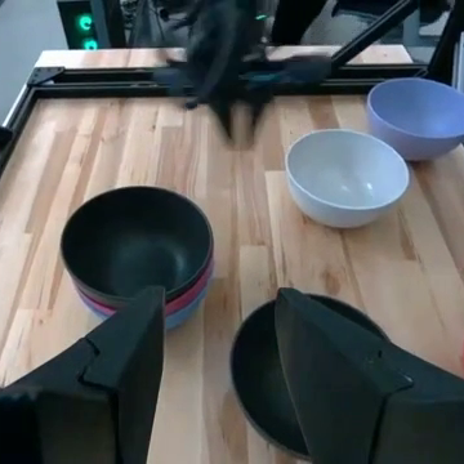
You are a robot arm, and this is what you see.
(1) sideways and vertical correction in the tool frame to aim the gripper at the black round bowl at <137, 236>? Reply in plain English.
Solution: It's 0.073 metres left and 0.113 metres down in the gripper's frame.
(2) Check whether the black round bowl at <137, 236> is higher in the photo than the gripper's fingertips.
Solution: Yes.
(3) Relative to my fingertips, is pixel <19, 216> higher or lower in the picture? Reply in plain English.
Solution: In the picture, pixel <19, 216> appears higher than the fingertips.
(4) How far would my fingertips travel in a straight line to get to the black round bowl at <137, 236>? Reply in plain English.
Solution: Looks like 0.388 metres.
